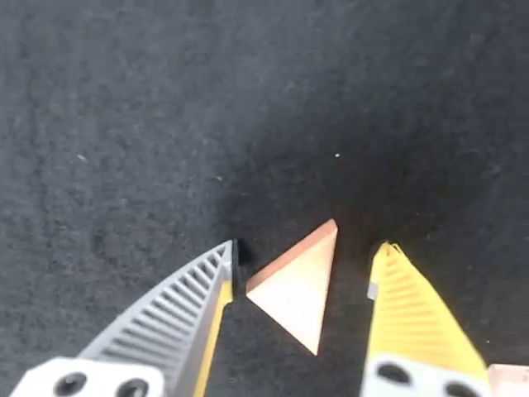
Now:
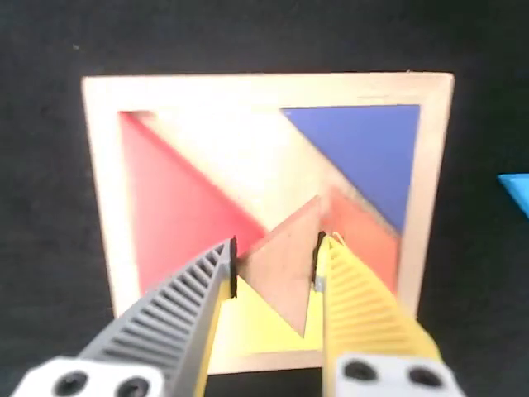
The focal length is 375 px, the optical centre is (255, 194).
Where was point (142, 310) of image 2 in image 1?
on the gripper
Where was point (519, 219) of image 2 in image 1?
out of view
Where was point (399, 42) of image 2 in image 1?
out of view
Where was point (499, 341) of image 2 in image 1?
out of view
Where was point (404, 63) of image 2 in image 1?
out of view
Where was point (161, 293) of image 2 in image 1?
on the gripper
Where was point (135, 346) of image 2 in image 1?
on the gripper
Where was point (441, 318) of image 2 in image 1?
out of view
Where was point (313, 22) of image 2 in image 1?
out of view
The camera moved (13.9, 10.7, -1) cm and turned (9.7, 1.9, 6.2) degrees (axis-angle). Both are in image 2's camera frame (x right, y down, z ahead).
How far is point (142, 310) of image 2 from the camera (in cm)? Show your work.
Same point in image 1: it moves with the camera, so can't triangulate
Estimated depth: about 9.4 cm
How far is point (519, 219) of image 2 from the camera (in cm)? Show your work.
Same point in image 1: out of view, so can't triangulate
Estimated depth: about 15.1 cm
